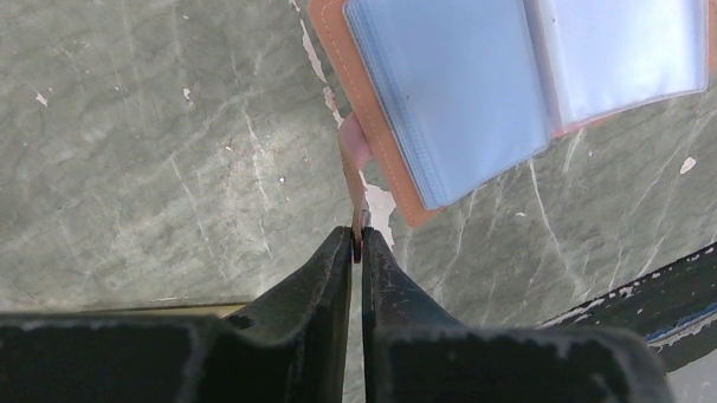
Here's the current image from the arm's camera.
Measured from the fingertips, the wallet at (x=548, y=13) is 11.1 centimetres away.
